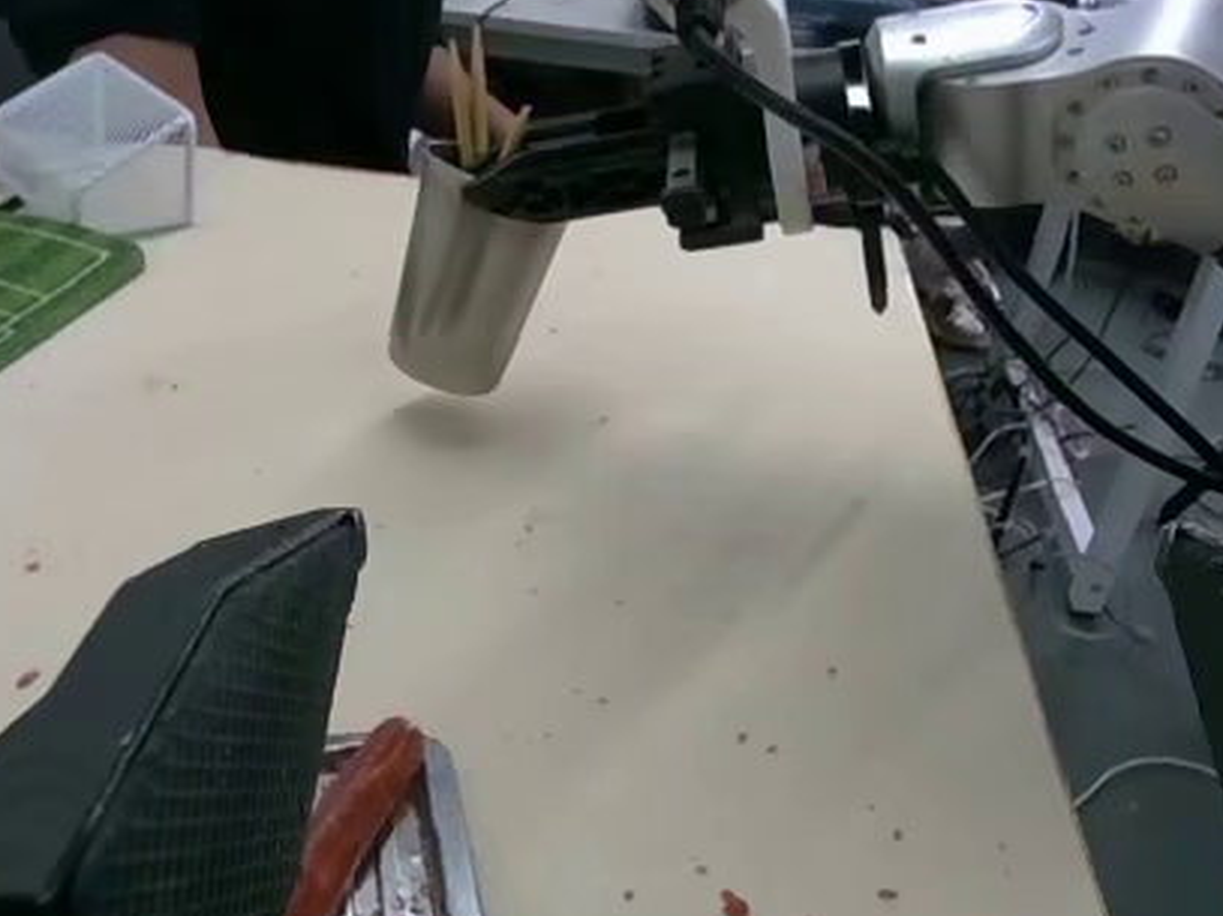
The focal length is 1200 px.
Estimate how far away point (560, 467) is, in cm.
48.4
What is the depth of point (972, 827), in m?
0.349
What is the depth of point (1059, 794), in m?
0.367
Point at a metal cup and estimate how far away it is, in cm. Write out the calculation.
Position in the image: (473, 268)
Endpoints: (407, 256), (529, 306)
Apparent size = √((529 - 407)² + (306 - 256)²) = 132 px
Real size ≈ 5.0 cm
Depth = focal length × real size / apparent size = 1200 × 5.0 / 132 = 45.5 cm
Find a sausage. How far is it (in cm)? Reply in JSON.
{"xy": [359, 803], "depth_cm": 30.2}
